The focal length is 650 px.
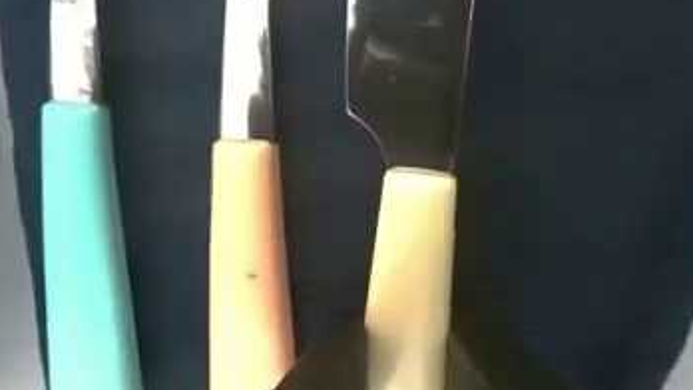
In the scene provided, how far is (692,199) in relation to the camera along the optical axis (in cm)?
9.4

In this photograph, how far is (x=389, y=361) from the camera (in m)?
0.096

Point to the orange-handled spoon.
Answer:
(247,239)

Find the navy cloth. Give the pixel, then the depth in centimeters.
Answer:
(632, 98), 9.1 centimeters

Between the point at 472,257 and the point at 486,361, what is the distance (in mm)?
24

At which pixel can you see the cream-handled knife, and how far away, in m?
[407,160], 0.097 m

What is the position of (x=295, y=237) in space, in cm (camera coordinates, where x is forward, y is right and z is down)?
(10.7, -0.9, 0.7)

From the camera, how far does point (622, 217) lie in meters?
0.096

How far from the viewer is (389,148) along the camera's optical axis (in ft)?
0.318

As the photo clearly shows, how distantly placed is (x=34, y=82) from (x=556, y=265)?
0.318 feet

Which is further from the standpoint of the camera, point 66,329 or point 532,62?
point 66,329

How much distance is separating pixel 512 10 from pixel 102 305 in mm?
83

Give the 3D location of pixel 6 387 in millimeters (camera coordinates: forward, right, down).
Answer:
(152, -82, 47)

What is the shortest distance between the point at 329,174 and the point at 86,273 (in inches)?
1.84

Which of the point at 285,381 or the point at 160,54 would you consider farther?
the point at 160,54

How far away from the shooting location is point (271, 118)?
10.2 centimetres

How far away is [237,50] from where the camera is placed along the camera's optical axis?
100 mm

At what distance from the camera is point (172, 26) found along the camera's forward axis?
0.104 meters

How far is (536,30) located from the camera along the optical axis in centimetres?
9.1
